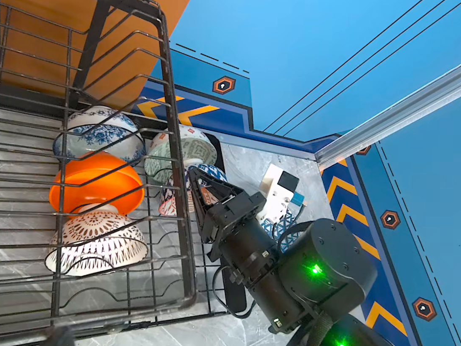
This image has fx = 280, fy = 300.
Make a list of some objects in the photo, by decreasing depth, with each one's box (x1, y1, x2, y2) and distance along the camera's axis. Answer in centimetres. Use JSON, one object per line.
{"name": "white patterned bowl", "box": [144, 125, 217, 185], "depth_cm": 43.3}
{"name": "white patterned bowl", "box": [45, 207, 147, 276], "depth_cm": 38.1}
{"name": "blue and white bowl", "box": [53, 124, 146, 163], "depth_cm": 38.0}
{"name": "orange bowl", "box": [49, 152, 145, 215], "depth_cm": 36.0}
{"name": "white patterned bowl", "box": [67, 105, 138, 132], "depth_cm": 35.2}

